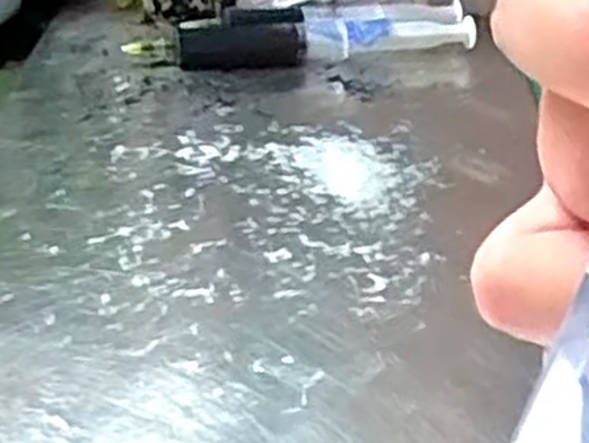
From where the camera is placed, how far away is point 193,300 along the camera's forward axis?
31.1 cm

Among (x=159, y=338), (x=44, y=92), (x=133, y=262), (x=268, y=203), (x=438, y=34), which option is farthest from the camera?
(x=438, y=34)

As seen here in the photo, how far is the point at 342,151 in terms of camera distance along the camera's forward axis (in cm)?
39.1

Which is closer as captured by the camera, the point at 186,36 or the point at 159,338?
the point at 159,338

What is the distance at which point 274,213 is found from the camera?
353 mm

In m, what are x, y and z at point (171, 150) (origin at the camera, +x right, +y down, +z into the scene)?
(-0.049, -0.029, 0.387)

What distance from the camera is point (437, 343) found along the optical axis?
0.30m

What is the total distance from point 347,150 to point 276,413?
148 millimetres

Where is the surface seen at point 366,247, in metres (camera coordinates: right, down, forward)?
(0.025, 0.009, 0.338)

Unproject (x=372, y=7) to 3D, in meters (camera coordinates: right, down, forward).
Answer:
(0.040, -0.111, 0.486)

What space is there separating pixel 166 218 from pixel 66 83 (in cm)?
11.8

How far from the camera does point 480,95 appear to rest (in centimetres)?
44.8

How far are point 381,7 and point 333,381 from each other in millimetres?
256

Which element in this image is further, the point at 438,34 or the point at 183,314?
the point at 438,34

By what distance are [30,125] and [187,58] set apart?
0.08 m

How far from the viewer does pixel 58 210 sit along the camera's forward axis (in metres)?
0.35

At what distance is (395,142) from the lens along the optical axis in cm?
40.0

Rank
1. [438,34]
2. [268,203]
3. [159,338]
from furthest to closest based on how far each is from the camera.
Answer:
[438,34] > [268,203] > [159,338]

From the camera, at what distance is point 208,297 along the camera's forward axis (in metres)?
0.31

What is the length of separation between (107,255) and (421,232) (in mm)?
111

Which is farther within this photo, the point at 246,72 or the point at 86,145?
the point at 246,72

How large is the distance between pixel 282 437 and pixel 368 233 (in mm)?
101

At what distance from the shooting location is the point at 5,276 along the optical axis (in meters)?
0.32
